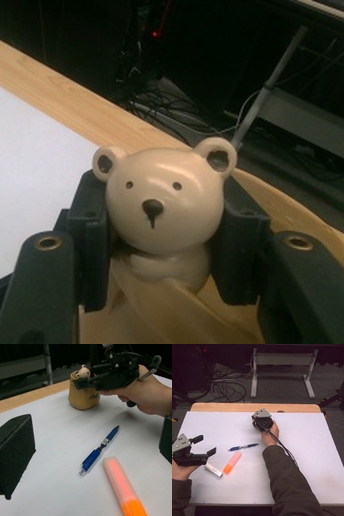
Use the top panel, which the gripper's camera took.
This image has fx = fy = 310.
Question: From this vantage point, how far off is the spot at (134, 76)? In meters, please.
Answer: 1.71 m

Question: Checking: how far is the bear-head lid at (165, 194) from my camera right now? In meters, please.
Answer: 0.06 m

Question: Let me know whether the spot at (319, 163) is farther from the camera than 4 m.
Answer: No

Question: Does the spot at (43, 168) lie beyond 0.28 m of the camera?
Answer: No

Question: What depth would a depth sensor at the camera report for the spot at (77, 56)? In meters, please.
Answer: 1.26 m

